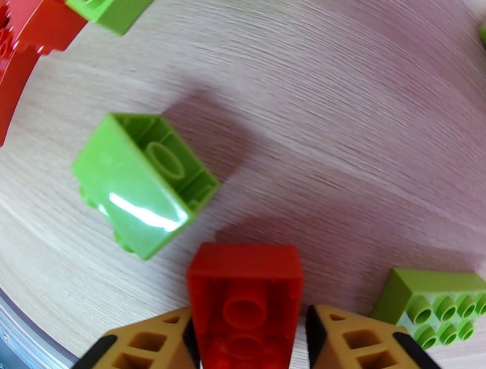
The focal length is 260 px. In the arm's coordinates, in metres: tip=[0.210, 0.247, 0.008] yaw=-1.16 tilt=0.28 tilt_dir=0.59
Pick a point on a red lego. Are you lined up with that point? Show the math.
Red lego: at (244, 300)
Where the gripper would land: (256, 318)
Error right in the image ≈ -0.003 m
Error up in the image ≈ 0.023 m
Image right, in the arm's axes = (cos(yaw), sin(yaw)) = (cos(-1.16), sin(-1.16)) = (0.399, -0.917)
Image up, in the arm's axes = (-sin(yaw), cos(yaw)) = (0.917, 0.399)
Move = error right × image right + error up × image up = -0.003 × (0.399, -0.917) + 0.023 × (0.917, 0.399) = (0.020, 0.012) m
Goal = tip + move = (0.210, 0.247) + (0.020, 0.012) = (0.230, 0.259) m
Length of the move = √(0.020² + 0.012²) = 0.023 m
Lined up (within 0.02 m)? 0.023 ≥ 0.02, so no
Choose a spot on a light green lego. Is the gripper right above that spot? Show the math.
Light green lego: at (142, 182)
Where the gripper would land: (256, 318)
Error right in the image ≈ -0.023 m
Error up in the image ≈ 0.057 m
Image right, in the arm's axes = (cos(yaw), sin(yaw)) = (cos(-1.16), sin(-1.16)) = (0.399, -0.917)
Image up, in the arm's axes = (-sin(yaw), cos(yaw)) = (0.917, 0.399)
Move = error right × image right + error up × image up = -0.023 × (0.399, -0.917) + 0.057 × (0.917, 0.399) = (0.043, 0.044) m
Goal = tip + move = (0.210, 0.247) + (0.043, 0.044) = (0.253, 0.291) m
Length of the move = √(0.043² + 0.044²) = 0.062 m
Lined up (within 0.02 m)? 0.062 ≥ 0.02, so no
